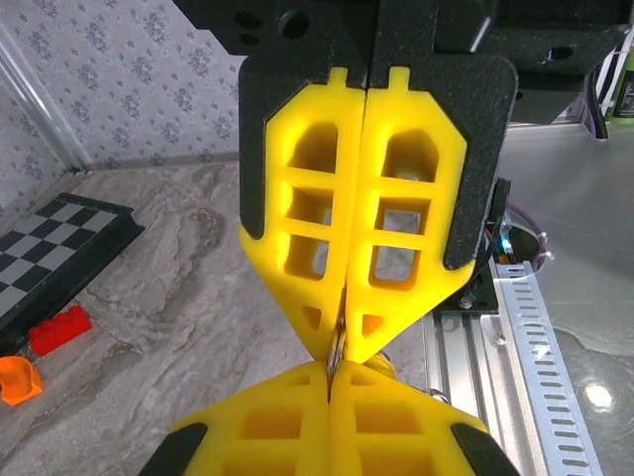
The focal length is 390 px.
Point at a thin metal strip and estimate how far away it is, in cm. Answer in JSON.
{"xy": [567, 443], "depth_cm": 32.2}
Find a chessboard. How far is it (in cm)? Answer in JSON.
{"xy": [57, 248], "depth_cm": 55.8}
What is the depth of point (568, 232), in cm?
48.7
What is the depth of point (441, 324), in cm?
42.1
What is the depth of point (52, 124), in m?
0.803
